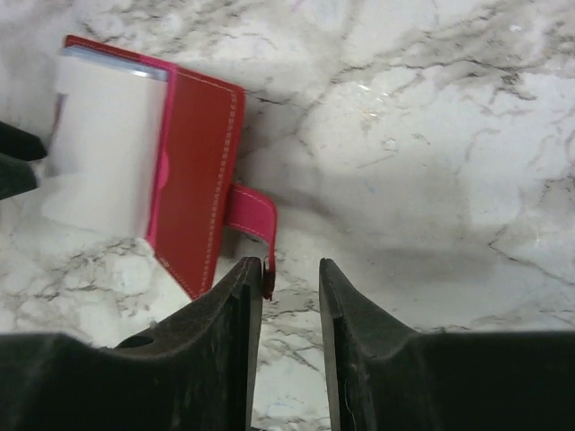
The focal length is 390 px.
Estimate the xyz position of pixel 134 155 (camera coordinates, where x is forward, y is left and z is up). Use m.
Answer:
(0.215, 0.083, 0.033)

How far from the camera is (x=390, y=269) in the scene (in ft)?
0.592

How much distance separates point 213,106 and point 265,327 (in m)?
0.121

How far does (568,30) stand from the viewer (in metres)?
0.134

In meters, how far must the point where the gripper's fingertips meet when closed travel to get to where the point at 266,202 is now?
0.039

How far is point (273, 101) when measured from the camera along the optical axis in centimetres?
18.9

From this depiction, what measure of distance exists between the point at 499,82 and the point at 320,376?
165 mm

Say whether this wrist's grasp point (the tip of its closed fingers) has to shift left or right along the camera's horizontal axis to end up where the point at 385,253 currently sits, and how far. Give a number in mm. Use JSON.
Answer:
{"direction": "right", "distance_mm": 45}

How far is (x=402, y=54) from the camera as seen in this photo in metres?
0.160

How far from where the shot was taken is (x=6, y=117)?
279mm

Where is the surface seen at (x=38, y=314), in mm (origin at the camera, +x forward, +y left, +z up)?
(311, 196, -78)

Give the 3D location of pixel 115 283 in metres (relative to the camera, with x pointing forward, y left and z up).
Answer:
(0.264, 0.115, -0.045)

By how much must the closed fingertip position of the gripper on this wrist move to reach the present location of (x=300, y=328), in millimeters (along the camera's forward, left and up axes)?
(59, -6, -41)

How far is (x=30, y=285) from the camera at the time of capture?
30.8 cm

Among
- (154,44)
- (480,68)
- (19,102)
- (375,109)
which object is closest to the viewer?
(480,68)

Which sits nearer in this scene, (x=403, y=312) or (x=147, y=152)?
(x=403, y=312)

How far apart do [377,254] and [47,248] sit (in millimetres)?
242

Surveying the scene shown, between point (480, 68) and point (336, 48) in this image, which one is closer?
point (480, 68)

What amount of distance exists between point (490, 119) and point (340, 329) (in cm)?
11.4

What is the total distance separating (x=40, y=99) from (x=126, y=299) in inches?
5.62

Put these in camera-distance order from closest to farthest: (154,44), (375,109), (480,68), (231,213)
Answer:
(480,68), (375,109), (231,213), (154,44)

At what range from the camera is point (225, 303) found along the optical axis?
0.323 ft

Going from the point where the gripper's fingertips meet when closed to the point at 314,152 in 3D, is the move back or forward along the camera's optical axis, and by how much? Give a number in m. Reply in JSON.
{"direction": "forward", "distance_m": 0.036}

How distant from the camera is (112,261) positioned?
0.857 feet

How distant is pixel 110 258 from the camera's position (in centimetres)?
26.2

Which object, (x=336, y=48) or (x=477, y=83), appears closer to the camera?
(x=477, y=83)

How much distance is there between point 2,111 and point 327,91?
0.242m
